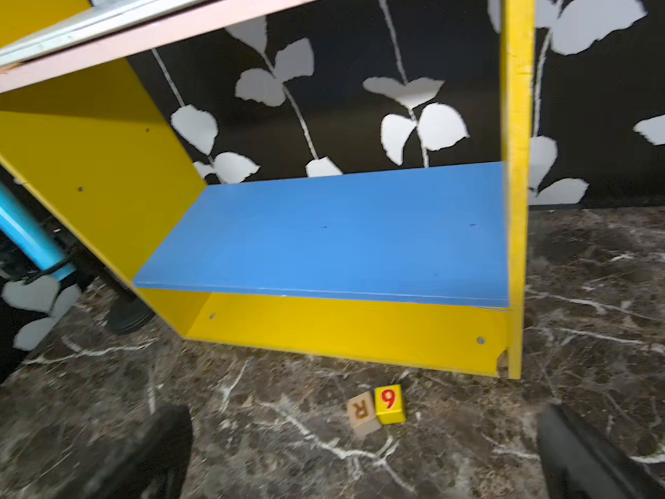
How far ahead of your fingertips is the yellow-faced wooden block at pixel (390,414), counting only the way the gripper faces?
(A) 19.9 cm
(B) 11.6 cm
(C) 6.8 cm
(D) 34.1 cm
A
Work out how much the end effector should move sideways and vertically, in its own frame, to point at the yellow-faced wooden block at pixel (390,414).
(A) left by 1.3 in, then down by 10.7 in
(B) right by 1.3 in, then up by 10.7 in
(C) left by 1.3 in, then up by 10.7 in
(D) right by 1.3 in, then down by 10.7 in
D
